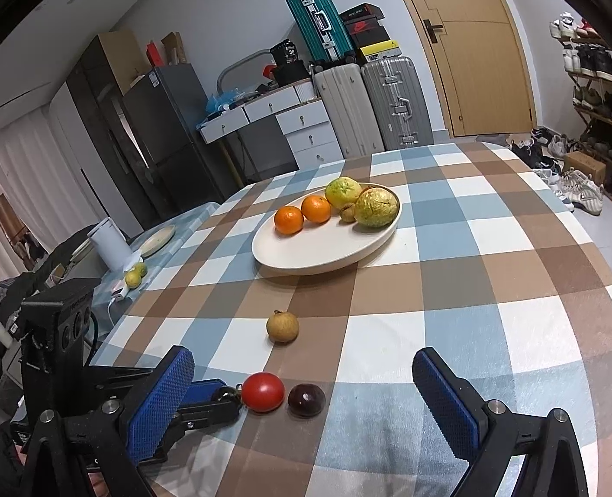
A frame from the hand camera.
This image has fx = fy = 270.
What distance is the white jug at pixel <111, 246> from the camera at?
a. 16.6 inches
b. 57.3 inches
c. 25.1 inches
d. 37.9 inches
d

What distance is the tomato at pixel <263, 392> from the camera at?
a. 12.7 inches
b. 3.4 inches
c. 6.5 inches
c

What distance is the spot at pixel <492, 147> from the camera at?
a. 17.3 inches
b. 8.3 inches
a

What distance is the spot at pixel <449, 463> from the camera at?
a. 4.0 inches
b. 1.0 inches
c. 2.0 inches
a

